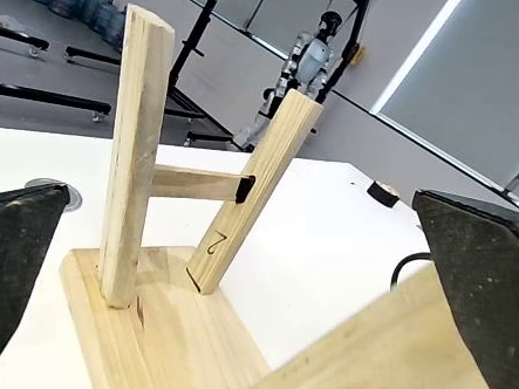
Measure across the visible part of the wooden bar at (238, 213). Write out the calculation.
Actual span ≈ 21.1 cm
Endpoints: (196, 285), (307, 98)
Span in pixels = √((307 - 196)² + (285 - 98)²) = 217 px
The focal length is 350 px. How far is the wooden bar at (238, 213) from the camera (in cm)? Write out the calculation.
Depth = focal length · actual span / span in pixels = 350 · 21.1 / 217 = 34.0 cm
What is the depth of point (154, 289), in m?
0.32
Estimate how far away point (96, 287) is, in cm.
29.4
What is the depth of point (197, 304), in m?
0.34
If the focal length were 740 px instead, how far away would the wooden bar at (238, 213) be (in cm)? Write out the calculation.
Depth = focal length · actual span / span in pixels = 740 · 21.1 / 217 = 72.0 cm
